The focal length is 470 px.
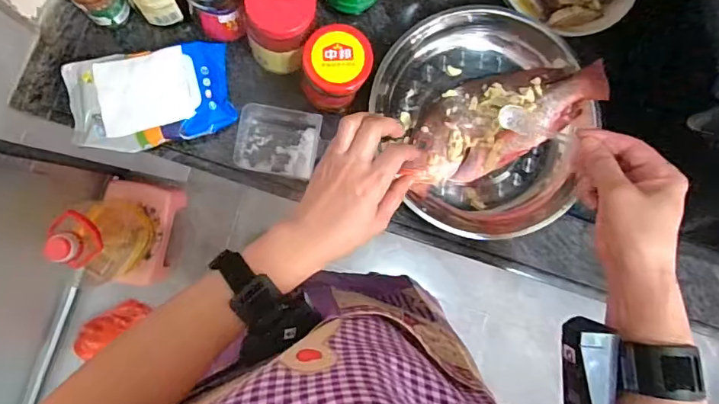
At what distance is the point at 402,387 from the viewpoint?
0.31 meters

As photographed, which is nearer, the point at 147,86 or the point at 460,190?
the point at 147,86

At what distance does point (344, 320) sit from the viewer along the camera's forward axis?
39.3cm

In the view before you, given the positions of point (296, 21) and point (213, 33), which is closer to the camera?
point (296, 21)

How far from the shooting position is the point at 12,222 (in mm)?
876

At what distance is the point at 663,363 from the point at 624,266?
69mm

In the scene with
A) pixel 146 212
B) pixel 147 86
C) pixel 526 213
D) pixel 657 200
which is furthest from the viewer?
pixel 146 212

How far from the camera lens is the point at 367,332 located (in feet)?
1.25

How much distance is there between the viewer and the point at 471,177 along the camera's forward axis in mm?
527

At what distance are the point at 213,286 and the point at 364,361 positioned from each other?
0.14 metres

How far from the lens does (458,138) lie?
0.52 meters

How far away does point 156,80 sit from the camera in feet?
1.58

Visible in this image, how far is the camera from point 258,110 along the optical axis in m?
0.51

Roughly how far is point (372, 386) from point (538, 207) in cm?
33.2

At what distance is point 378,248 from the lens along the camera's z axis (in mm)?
1415

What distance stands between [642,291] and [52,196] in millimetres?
1032

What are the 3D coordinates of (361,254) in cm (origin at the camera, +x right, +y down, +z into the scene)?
(-0.2, 14.7, 140.2)

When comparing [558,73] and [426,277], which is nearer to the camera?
[558,73]

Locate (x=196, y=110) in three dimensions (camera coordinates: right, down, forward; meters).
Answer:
(-0.176, -0.099, 0.485)

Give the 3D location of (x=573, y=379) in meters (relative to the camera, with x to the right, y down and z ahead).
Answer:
(0.159, 0.132, 0.386)

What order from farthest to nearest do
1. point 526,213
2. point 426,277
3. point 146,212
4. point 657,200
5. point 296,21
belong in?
point 426,277 > point 146,212 > point 526,213 > point 296,21 > point 657,200

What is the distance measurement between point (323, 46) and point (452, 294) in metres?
1.11
